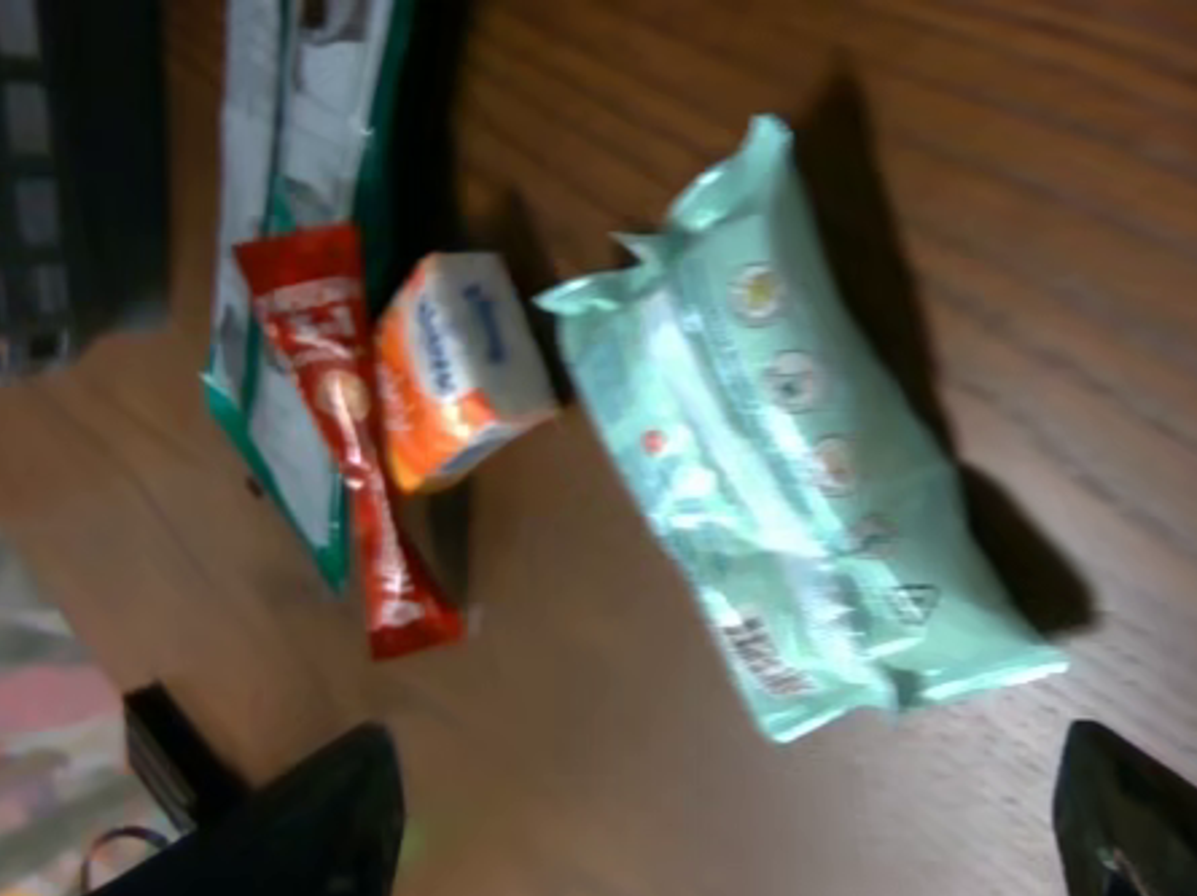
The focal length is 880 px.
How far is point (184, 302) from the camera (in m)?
0.411
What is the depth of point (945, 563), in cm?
18.0
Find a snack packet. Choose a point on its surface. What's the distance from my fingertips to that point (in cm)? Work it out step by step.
Where the fingertips would meet: at (717, 801), depth: about 9.5 cm
Snack packet: at (305, 265), depth: about 25.1 cm
Ahead = object depth - fingertip depth = 25.1 - 9.5 = 15.6 cm
Right of the fingertips: about -11.9 cm
Down from the fingertips: about -9.7 cm
Total distance = sqrt(ahead^2 + right^2 + down^2) = sqrt(15.6^2 + (-11.9)^2 + (-9.7)^2) = 21.9 cm
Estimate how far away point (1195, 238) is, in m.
0.154
